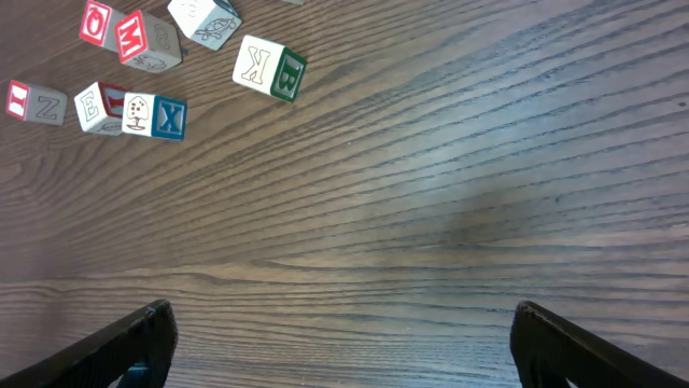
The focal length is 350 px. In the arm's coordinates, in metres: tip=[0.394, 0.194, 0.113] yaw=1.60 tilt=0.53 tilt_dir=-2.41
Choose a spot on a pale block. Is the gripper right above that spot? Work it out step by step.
Pale block: pixel (37, 104)
Where the gripper would land: (413, 245)
Error right in the picture ≈ -0.328 m
Error up in the picture ≈ 0.106 m
Picture right, in the arm's axes = (cos(yaw), sin(yaw)) = (cos(1.60), sin(1.60)) = (-0.029, 1.000)
Picture up, in the arm's axes = (-sin(yaw), cos(yaw)) = (-1.000, -0.029)
Move = error right · picture right + error up · picture up = -0.328 · (-0.029, 1.000) + 0.106 · (-1.000, -0.029) = (-0.096, -0.331) m
Target = tip + move = (0.394, 0.194) + (-0.096, -0.331) = (0.298, -0.137) m
Length of the move = √((-0.096)² + (-0.331)²) = 0.345 m
Lined up (within 0.02 m)? 0.345 ≥ 0.02, so no
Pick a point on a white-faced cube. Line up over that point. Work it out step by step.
White-faced cube: pixel (207, 17)
Where the gripper would land: (413, 245)
Error right in the picture ≈ -0.131 m
Error up in the picture ≈ 0.144 m
Picture right, in the arm's axes = (cos(yaw), sin(yaw)) = (cos(1.60), sin(1.60)) = (-0.029, 1.000)
Picture up, in the arm's axes = (-sin(yaw), cos(yaw)) = (-1.000, -0.029)
Move = error right · picture right + error up · picture up = -0.131 · (-0.029, 1.000) + 0.144 · (-1.000, -0.029) = (-0.140, -0.135) m
Target = tip + move = (0.394, 0.194) + (-0.140, -0.135) = (0.254, 0.059) m
Length of the move = √((-0.140)² + (-0.135)²) = 0.194 m
Lined up before moving (within 0.02 m)? 0.194 ≥ 0.02, so no
